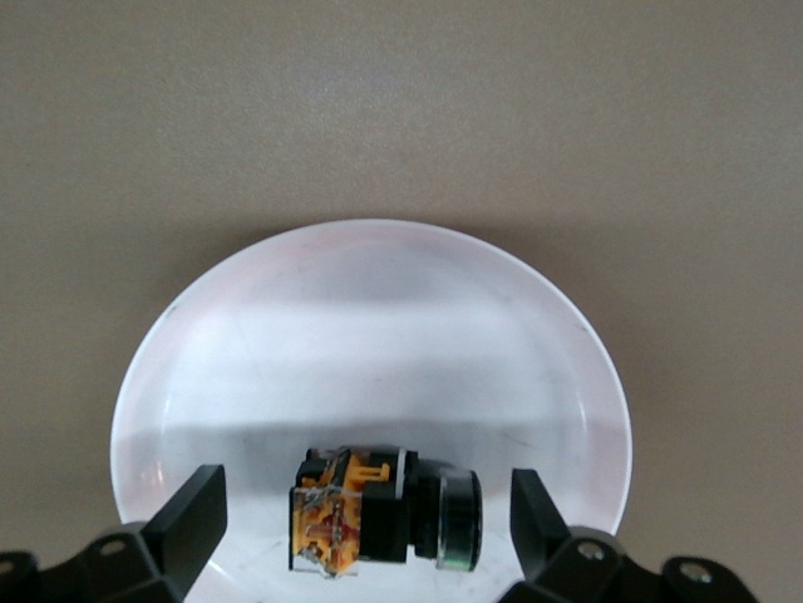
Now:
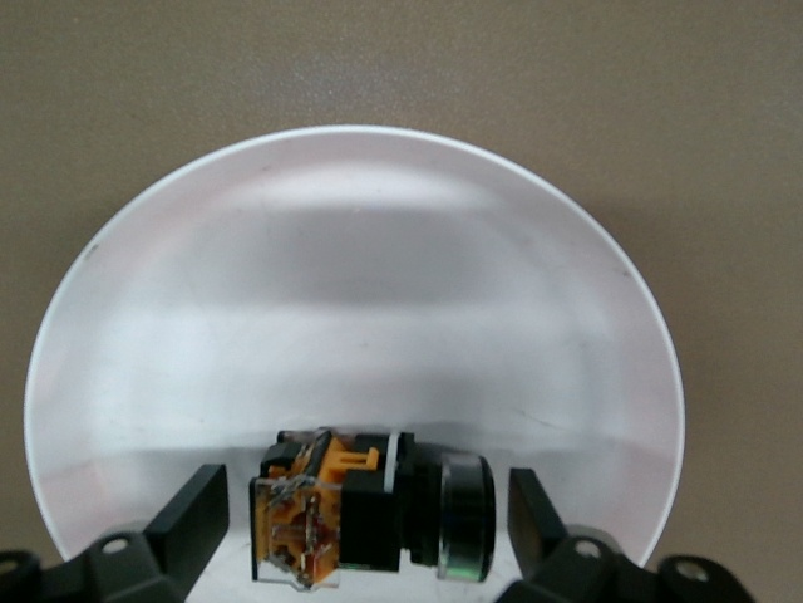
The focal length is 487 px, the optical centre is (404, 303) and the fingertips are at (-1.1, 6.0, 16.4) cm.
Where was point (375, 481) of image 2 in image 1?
[388, 490]
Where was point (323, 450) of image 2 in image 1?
[344, 465]
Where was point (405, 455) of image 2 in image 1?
[411, 469]
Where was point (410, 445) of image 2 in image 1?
[415, 461]
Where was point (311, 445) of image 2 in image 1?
[334, 461]
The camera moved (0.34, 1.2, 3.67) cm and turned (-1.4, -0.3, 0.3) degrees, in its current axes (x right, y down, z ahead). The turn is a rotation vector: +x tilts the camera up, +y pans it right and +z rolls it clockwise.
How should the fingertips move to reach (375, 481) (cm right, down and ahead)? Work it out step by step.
Match in image 1: (388, 490)
Lens distortion: small
Corrected for the turn = (388, 490) rotated by (1.4, 0.3, -0.3) degrees = (392, 477)
Disparity in x = 392 − 375 = 17 px
Pixels from centre = 392 − 404 = -12 px
Depth = (focal length × move right − pixels from centre × move ahead) / disparity = (487 × 0.34 − (-12) × 3.67) / 17 = (165.58 − (-44.04)) / 17 = 209.62 / 17 = 12.3 cm
Right of the camera = (x − centre x) × depth / focal length = (375 − 404) × 12.3 / 487 = -0.7 cm
Down from the camera = (y − centre y) × depth / focal length = (481 − 303) × 12.3 / 487 = 4.5 cm
Offset = (right, down, depth) − fingertips = (-0.7, 4.5, 12.3) − (-1.1, 6.0, 16.4) = (0.4, -1.5, -4.1) cm
Would closing now pinch that exact spot? no
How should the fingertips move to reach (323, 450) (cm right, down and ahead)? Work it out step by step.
Match in image 1: (344, 465)
Lens distortion: small
Corrected for the turn = (344, 465) rotated by (1.4, 0.3, -0.3) degrees = (348, 452)
Disparity in x = 348 − 323 = 25 px
Pixels from centre = 348 − 404 = -56 px
Depth = (focal length × move right − pixels from centre × move ahead) / disparity = (487 × 0.34 − (-56) × 3.67) / 25 = (165.58 − (-205.52)) / 25 = 371.1 / 25 = 14.8 cm
Right of the camera = (x − centre x) × depth / focal length = (323 − 404) × 14.8 / 487 = -2.5 cm
Down from the camera = (y − centre y) × depth / focal length = (450 − 303) × 14.8 / 487 = 4.5 cm
Offset = (right, down, depth) − fingertips = (-2.5, 4.5, 14.8) − (-1.1, 6.0, 16.4) = (-1.4, -1.5, -1.6) cm
Would closing now pinch that exact spot? maybe
